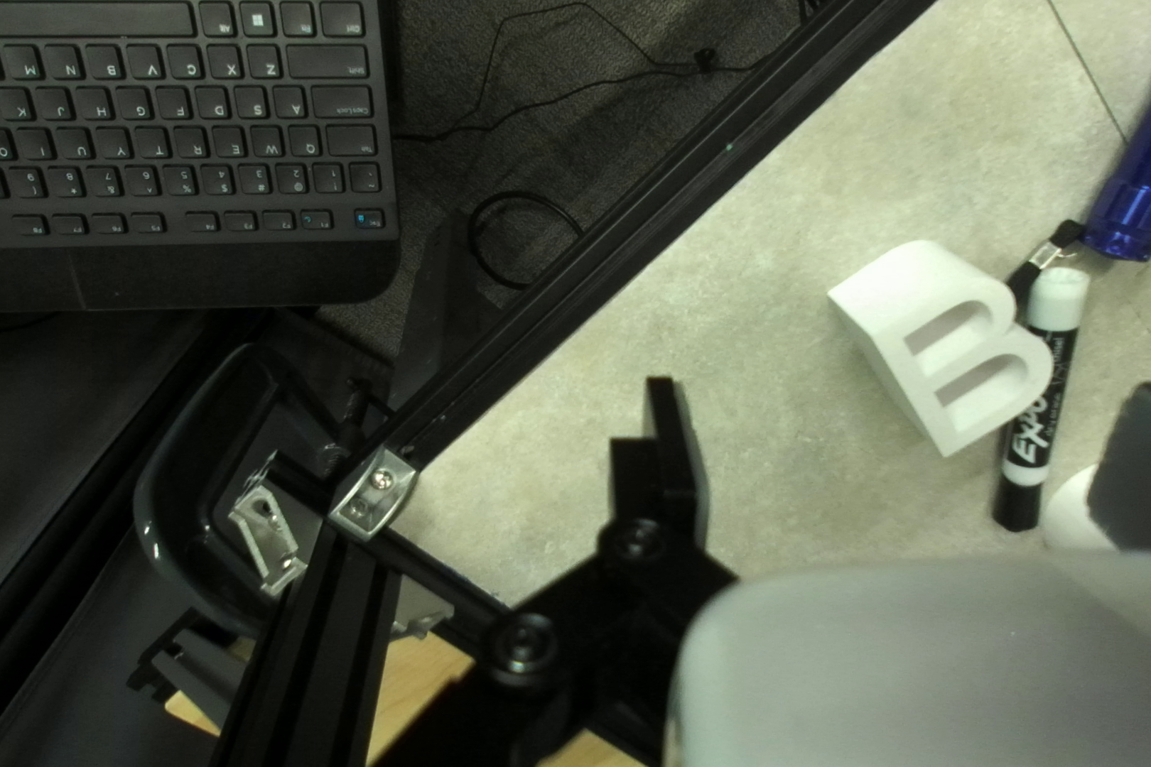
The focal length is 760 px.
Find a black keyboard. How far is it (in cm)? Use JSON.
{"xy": [131, 165], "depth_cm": 40.7}
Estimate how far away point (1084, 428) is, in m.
0.329
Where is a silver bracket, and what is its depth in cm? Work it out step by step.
Location: (376, 495)
Opposite edges: (349, 532), (400, 458)
Size in pixels = √((400 − 349)² + (532 − 458)²) = 90 px
Actual size ≈ 3.7 cm
Depth = focal length × actual size ÷ size in pixels = 760 × 3.7 ÷ 90 = 31.2 cm
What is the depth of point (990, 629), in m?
0.074
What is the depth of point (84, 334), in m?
0.653
